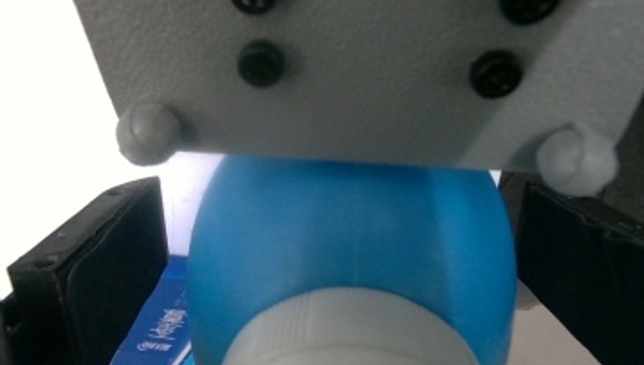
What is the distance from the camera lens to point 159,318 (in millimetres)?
292

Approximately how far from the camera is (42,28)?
32.5 cm

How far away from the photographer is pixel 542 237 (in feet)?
0.294

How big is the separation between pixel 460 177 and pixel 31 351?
7.9 centimetres

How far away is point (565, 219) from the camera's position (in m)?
0.082

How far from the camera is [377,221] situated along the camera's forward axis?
69 mm

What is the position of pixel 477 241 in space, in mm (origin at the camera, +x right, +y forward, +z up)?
(28, 73, -10)

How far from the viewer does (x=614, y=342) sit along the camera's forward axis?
0.074 m

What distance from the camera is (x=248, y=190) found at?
75 millimetres

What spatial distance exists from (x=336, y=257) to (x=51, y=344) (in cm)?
5.0

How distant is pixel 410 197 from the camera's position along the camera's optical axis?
70mm

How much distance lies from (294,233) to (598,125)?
0.157 feet

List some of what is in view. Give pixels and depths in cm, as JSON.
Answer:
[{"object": "rounded blue shoulder", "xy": [349, 230], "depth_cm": 6.9}]

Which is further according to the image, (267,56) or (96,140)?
(96,140)

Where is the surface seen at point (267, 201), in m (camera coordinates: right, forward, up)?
(-0.010, 0.073, -0.003)

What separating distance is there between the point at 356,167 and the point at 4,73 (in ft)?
1.357

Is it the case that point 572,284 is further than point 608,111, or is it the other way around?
point 572,284

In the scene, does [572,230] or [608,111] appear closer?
[608,111]
